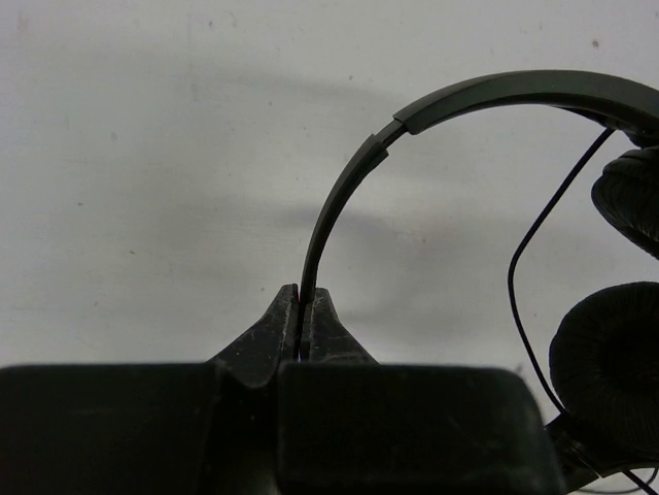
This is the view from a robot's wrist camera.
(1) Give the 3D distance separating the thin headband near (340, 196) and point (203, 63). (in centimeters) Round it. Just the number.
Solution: 23
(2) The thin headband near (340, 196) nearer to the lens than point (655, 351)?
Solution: yes
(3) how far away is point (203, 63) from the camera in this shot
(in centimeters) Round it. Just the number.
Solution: 29
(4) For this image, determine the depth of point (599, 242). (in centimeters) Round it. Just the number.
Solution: 35
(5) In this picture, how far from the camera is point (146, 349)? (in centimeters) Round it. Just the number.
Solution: 28
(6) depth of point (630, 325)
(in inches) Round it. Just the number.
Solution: 6
